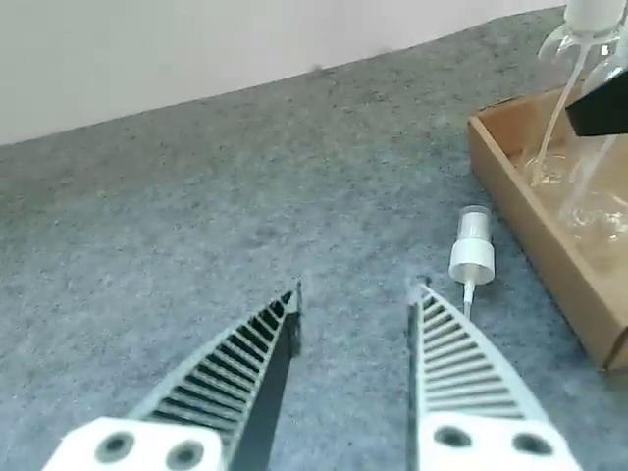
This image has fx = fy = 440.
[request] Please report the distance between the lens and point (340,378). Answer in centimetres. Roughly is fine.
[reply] 23
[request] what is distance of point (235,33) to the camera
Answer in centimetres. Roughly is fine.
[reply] 41
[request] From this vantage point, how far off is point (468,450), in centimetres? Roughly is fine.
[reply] 7
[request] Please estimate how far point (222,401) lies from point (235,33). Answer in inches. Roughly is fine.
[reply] 15
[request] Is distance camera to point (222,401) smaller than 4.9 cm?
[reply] no
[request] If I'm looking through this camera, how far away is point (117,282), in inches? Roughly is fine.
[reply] 12
